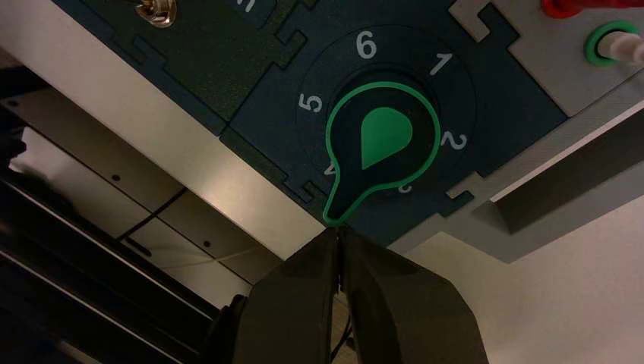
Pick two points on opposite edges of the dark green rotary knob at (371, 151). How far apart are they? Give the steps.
Actual size ≈ 3.9 cm
Edges: (340, 98), (393, 187)
Size in the image = √((393 − 340)² + (187 − 98)²) = 104 px
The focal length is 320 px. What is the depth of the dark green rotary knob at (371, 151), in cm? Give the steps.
Depth = focal length × actual size / size in the image = 320 × 3.9 / 104 = 12.0 cm
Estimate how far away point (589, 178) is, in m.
0.135
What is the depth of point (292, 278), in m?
0.087
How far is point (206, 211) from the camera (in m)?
0.464
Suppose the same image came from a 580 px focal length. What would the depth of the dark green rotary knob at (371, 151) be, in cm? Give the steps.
Depth = focal length × actual size / size in the image = 580 × 3.9 / 104 = 21.8 cm
